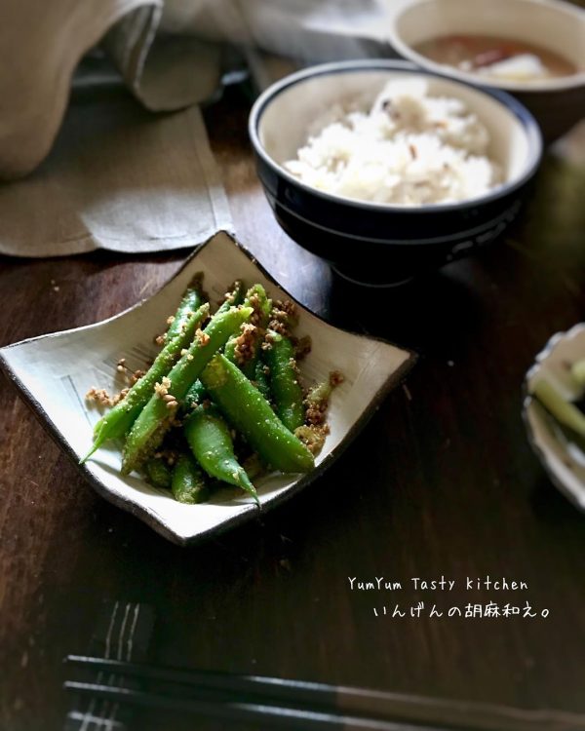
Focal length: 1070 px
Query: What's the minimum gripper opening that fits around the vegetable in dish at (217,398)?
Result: About 7.5 cm
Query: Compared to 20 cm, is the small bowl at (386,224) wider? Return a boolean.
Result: False
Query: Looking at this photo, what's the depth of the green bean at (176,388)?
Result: About 35.6 cm
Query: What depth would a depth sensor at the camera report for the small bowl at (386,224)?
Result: About 38.0 cm
